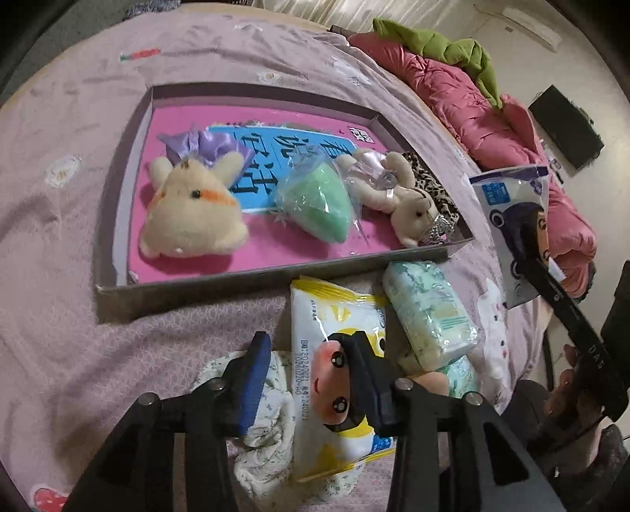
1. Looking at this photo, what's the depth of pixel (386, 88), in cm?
approximately 44.7 cm
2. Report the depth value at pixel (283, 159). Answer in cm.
approximately 19.1 cm
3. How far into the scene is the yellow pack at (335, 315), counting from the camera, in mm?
approximately 128 mm
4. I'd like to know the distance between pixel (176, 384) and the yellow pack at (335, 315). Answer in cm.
approximately 9.1 cm
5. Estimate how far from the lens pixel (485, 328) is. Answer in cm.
approximately 21.9 cm
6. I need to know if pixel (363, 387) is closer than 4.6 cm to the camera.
no
